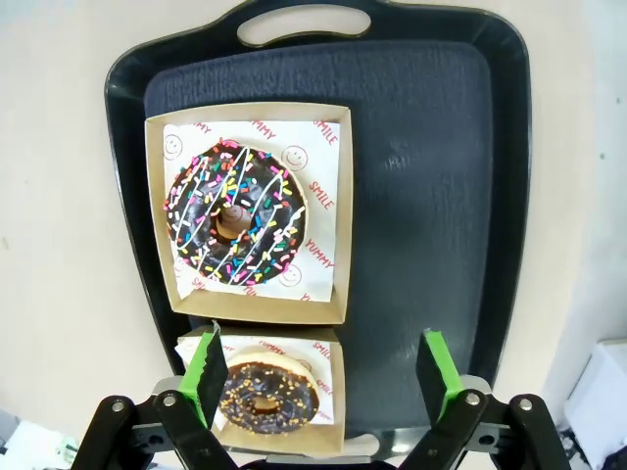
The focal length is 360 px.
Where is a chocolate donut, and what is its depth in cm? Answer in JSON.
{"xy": [233, 175], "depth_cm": 21.1}
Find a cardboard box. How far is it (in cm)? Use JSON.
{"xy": [203, 303], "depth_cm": 25.4}
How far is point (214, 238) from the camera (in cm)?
22.3
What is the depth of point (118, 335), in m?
0.322
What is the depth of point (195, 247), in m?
0.225
